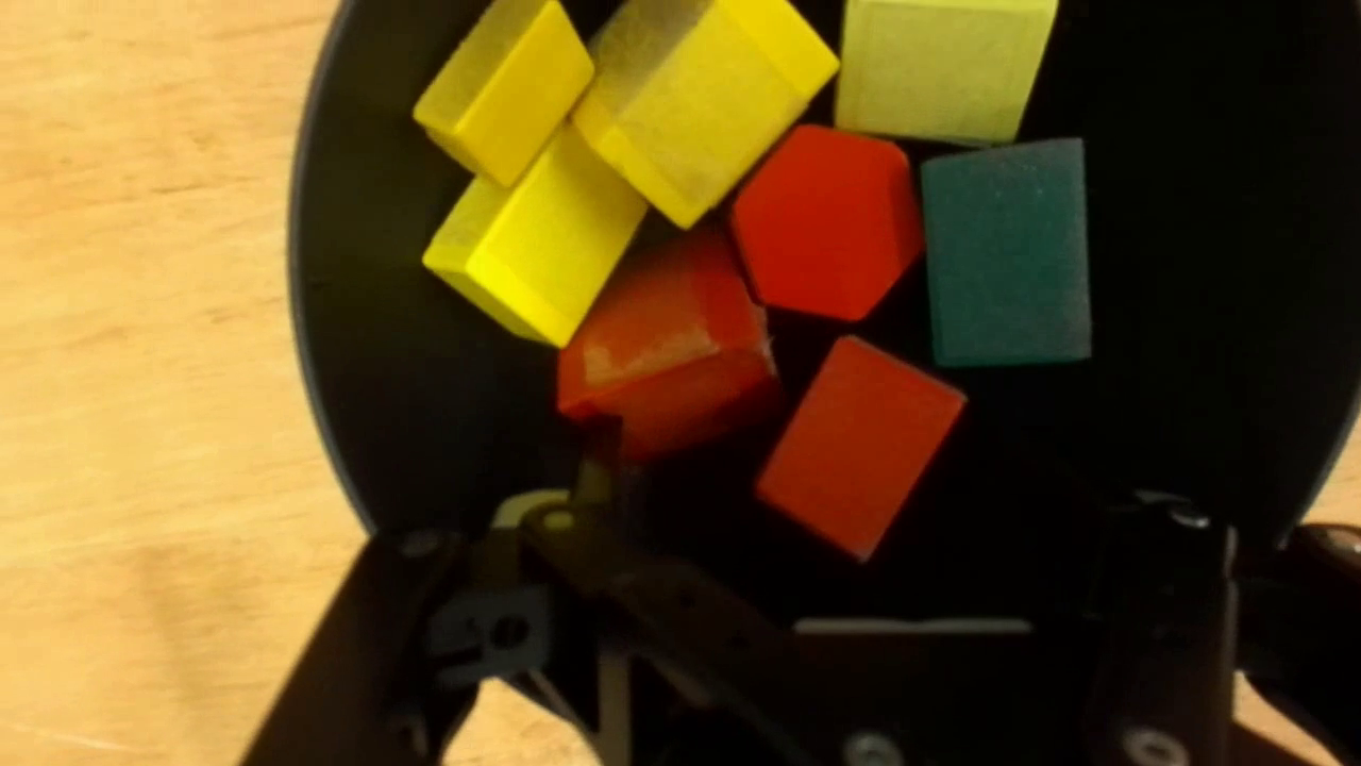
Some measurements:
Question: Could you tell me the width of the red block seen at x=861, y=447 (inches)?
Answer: About 1.0in across.

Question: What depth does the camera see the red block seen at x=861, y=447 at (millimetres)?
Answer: It's about 144mm away.

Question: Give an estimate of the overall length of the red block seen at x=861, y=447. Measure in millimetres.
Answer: It comes to about 36mm.

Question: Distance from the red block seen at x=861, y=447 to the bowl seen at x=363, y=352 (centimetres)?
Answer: Somewhere around 8.9cm.

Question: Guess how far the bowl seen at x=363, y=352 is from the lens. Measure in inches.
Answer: The bowl seen at x=363, y=352 sits about 5.1in away.

